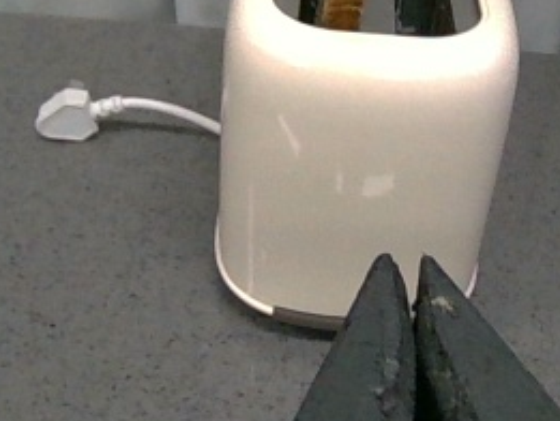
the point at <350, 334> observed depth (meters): 0.08
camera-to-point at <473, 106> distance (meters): 0.34
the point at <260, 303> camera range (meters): 0.42
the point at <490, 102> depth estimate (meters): 0.35
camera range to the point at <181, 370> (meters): 0.42
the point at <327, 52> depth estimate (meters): 0.33
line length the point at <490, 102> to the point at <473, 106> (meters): 0.01
